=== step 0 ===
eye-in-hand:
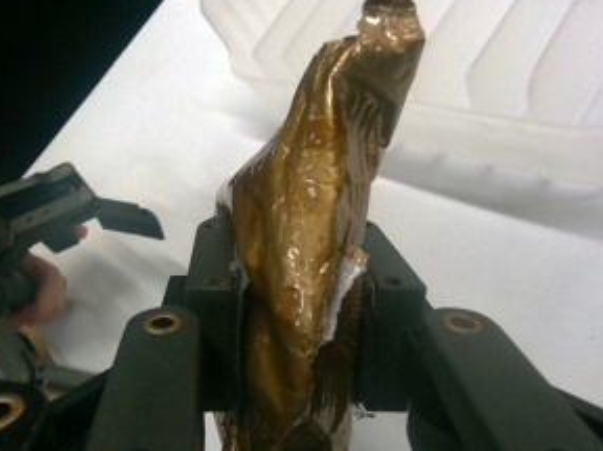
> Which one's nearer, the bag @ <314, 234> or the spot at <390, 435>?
The bag @ <314, 234>.
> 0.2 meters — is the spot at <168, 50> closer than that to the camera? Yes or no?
No.
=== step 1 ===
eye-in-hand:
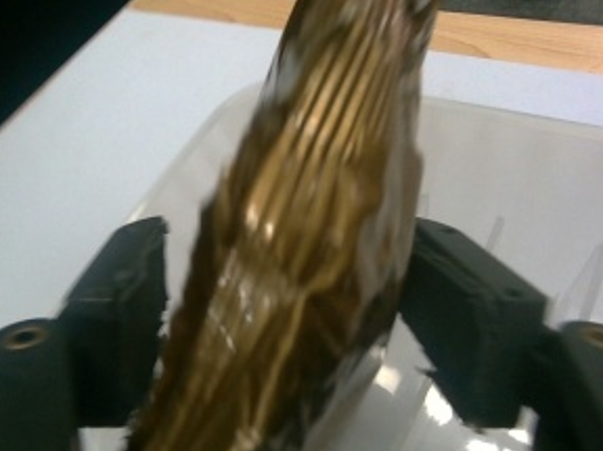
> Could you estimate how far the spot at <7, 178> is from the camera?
0.312 meters.
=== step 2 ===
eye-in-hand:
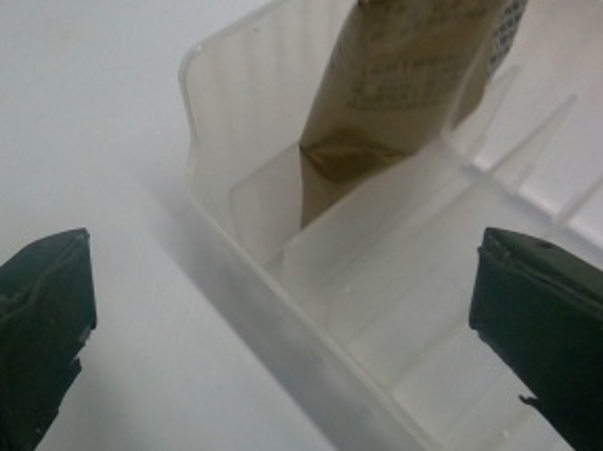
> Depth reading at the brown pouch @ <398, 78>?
0.121 meters.
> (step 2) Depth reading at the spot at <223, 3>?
0.326 meters.
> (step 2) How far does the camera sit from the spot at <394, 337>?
0.199 meters.
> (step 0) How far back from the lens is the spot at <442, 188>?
0.240 meters.
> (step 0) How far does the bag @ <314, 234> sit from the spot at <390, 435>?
0.154 meters.
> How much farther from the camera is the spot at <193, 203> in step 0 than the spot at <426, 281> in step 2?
0.107 meters.
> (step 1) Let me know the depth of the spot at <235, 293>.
0.066 meters.
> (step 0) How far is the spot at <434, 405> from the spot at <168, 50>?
0.459 meters.
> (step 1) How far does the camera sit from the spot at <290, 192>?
0.066 meters.
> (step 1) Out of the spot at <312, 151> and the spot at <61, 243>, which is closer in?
The spot at <312, 151>.
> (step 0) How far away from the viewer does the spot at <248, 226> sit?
0.084 meters.
